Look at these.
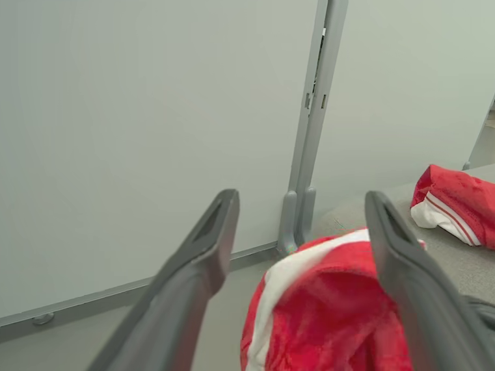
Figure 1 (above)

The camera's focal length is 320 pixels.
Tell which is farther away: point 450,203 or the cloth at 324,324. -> Point 450,203
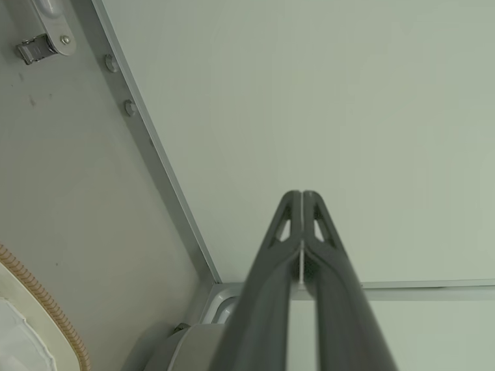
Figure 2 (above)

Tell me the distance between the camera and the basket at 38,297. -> About 389 millimetres
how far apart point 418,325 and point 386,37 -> About 807 millimetres
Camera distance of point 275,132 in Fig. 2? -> About 657 millimetres
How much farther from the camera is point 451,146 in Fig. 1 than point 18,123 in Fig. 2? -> 660 millimetres
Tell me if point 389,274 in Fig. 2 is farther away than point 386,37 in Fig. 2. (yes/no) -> Yes
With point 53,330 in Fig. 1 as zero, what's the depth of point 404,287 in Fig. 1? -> About -611 millimetres
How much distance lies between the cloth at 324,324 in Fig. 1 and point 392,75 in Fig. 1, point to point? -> About 914 millimetres
